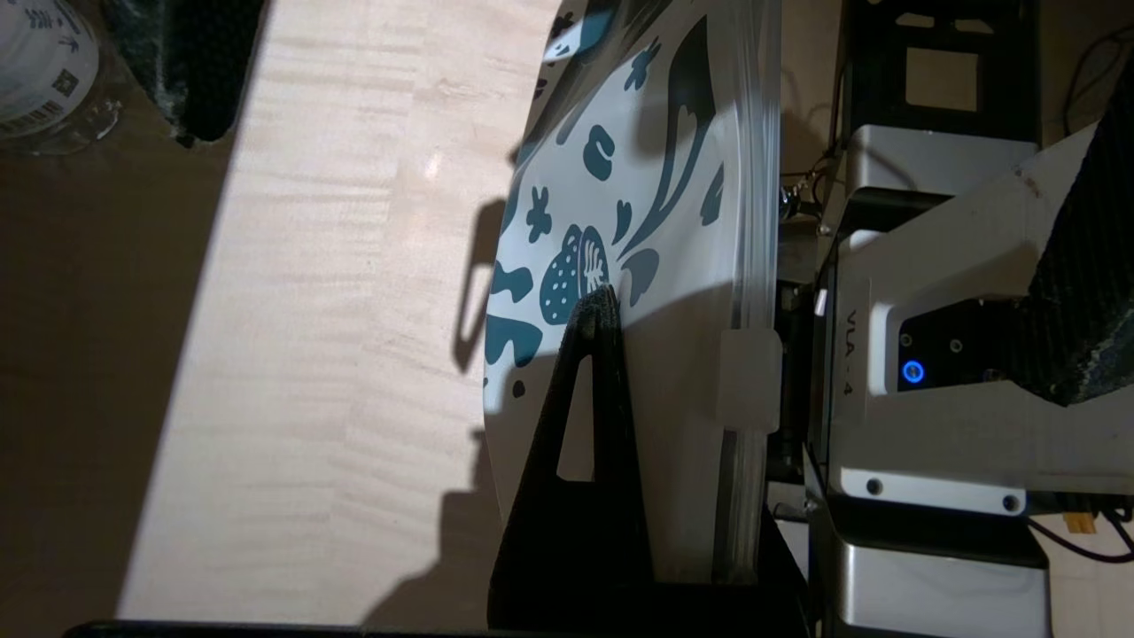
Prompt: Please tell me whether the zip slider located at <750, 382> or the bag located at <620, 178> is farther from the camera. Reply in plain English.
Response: Of the pair the zip slider located at <750, 382> and the bag located at <620, 178>, the one farther out is the bag.

